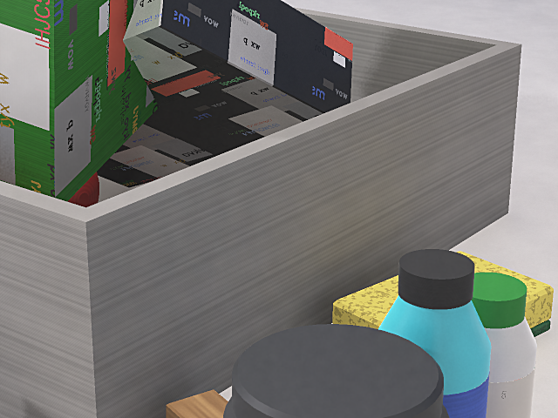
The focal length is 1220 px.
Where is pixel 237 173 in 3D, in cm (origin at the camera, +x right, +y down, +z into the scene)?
(-2.0, -1.7, 58.4)

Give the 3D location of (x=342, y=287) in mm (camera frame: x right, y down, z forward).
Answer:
(36, 45, 688)

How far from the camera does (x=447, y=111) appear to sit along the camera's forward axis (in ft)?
2.436

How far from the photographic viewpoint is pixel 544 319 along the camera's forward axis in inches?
26.51

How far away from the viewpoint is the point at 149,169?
2.769 feet

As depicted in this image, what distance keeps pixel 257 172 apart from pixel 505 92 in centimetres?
26.5

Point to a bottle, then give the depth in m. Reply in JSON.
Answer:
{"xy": [445, 325], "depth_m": 0.477}

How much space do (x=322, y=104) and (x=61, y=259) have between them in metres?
0.257

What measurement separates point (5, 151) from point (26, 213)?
0.119m

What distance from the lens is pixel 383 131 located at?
0.686 metres

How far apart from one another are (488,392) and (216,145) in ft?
1.065

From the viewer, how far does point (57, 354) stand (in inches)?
21.45

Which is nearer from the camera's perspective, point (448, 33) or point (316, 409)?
point (316, 409)

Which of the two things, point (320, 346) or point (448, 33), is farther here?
point (448, 33)

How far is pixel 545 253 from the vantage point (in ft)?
2.566

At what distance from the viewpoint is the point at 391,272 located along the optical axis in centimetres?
73.0

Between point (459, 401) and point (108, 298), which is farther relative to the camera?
point (108, 298)

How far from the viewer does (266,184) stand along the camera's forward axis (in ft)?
1.987
